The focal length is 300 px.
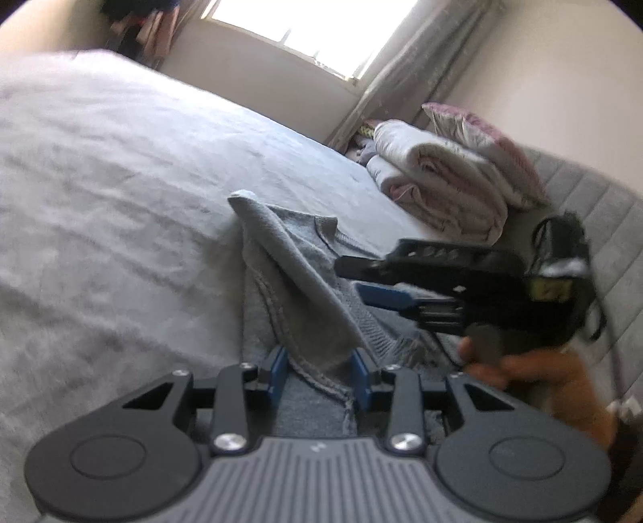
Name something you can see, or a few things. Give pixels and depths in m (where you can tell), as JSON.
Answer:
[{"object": "grey knit sweater", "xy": [289, 273], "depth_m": 0.192}, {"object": "pink pillow", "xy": [487, 142], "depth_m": 0.825}, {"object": "quilted headboard", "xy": [582, 209]}, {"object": "curtain", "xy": [402, 73], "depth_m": 1.742}, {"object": "grey bed", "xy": [120, 181], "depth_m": 0.200}]

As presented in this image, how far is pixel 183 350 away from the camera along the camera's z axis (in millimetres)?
125

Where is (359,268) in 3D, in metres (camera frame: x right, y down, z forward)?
(0.031, -0.011, 0.218)

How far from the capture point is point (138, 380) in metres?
0.10

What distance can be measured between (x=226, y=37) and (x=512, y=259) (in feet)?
7.77

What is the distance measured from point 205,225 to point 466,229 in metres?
0.97

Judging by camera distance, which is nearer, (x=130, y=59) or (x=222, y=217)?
(x=222, y=217)

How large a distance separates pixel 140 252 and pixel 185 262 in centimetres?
2.9

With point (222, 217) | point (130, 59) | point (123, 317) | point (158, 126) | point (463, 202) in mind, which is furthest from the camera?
point (130, 59)

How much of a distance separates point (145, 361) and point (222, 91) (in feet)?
7.51

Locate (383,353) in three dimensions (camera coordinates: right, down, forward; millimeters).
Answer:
(46, 47, 201)

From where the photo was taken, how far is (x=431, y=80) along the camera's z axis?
72.12 inches

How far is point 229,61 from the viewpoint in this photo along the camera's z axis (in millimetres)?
1662

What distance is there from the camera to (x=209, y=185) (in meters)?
0.29

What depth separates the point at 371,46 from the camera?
1.81 metres

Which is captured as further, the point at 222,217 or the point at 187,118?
the point at 187,118

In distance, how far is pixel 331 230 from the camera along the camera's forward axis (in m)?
0.33

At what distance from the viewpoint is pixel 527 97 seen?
1193mm
